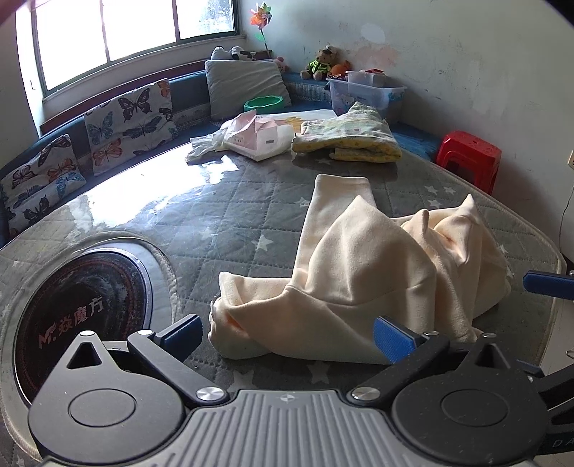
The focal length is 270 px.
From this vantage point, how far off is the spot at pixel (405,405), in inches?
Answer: Close to 2.0 inches.
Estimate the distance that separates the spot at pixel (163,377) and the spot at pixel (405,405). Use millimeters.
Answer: Roughly 68 millimeters in a straight line.
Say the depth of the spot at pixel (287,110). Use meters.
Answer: 1.605 meters, roughly.
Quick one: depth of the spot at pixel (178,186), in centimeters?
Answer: I'd say 39.6 centimeters.
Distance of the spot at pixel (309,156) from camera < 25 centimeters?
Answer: No
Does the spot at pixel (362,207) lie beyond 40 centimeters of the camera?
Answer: No
